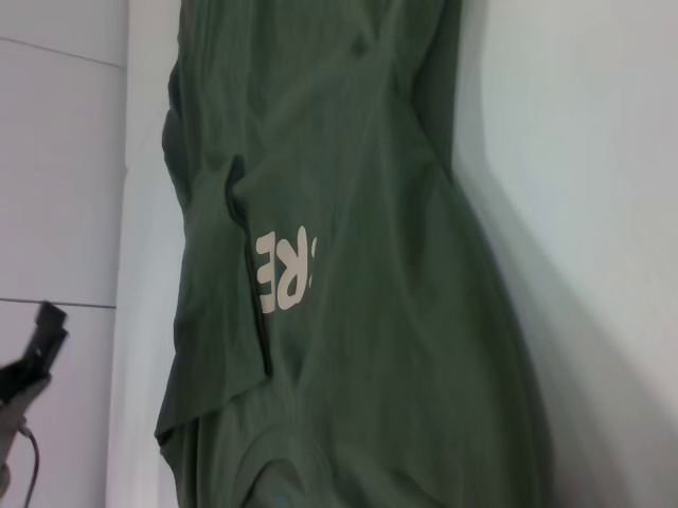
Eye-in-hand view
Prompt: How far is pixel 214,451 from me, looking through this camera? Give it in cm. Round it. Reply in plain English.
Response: That's 49 cm.

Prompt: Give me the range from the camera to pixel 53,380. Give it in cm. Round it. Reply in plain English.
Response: The camera is 92 cm from pixel 53,380.

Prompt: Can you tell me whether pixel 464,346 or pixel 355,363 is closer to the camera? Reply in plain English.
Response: Pixel 464,346 is closest.

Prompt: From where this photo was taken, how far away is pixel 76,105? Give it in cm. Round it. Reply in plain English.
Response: About 104 cm.

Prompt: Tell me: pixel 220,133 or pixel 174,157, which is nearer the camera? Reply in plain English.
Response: Pixel 220,133, it seems.

